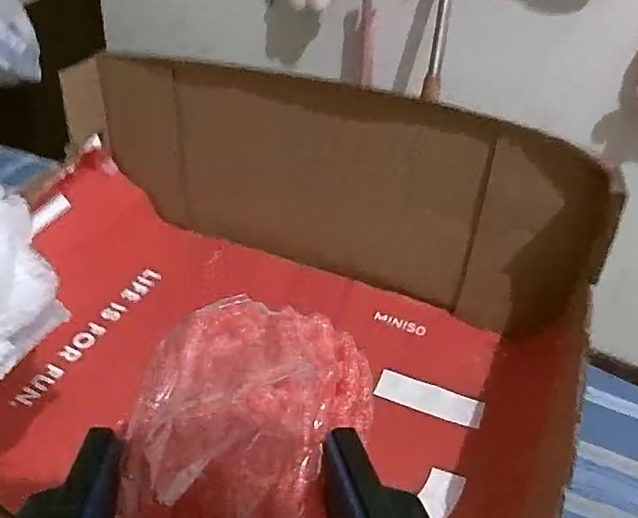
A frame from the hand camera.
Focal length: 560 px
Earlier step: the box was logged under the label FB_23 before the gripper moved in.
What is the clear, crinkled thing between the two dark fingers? It is a bundle of clear plastic wrapping that looks like bubble wrap.
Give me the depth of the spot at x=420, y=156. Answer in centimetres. 32.2
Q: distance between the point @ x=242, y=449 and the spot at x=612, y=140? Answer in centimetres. 116.7
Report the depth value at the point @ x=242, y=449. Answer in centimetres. 9.7
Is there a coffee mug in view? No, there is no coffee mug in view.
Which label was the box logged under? FB_23
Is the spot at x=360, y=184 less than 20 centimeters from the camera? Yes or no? No
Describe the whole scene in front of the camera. An open cardboard box with a red printed surface sits on blue striped fabric, with a pale wall behind it. Two dark gripper fingers reach in from the bottom edge around a clear, crinkled plastic bundle. There is also some white plastic at the left side.
